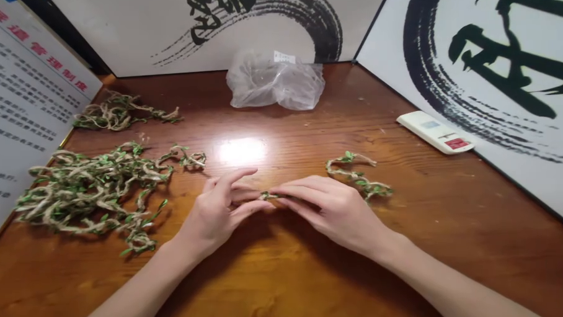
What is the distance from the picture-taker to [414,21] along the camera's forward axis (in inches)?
15.65

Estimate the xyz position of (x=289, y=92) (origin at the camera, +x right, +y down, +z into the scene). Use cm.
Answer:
(1.5, -17.9, 39.2)

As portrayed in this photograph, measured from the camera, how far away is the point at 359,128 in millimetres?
415

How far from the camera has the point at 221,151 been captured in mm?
346

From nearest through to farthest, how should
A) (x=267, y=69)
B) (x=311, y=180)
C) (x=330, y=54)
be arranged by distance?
(x=311, y=180)
(x=267, y=69)
(x=330, y=54)

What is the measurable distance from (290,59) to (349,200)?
370 millimetres

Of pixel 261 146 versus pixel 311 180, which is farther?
pixel 261 146

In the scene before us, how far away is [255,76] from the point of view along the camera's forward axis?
16.53 inches

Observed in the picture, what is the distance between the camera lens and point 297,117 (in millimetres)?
417

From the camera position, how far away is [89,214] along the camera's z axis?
259mm

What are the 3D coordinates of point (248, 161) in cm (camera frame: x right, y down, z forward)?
(-6.0, 0.5, 34.0)

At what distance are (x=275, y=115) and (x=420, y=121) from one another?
27.0cm

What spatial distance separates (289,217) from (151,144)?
0.30 meters

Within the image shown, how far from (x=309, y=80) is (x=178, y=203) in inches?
16.10

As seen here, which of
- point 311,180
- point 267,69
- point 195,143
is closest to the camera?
point 311,180

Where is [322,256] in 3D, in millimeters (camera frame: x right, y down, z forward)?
(48, 162, 277)

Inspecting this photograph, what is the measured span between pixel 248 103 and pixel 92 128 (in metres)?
0.35

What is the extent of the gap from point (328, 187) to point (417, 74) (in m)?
0.41

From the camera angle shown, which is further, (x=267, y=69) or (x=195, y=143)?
(x=267, y=69)

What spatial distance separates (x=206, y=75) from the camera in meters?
0.48

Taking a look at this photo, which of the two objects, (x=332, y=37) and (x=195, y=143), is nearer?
(x=195, y=143)

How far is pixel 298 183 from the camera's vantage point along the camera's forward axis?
0.25 metres

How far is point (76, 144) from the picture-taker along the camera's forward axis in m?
0.33
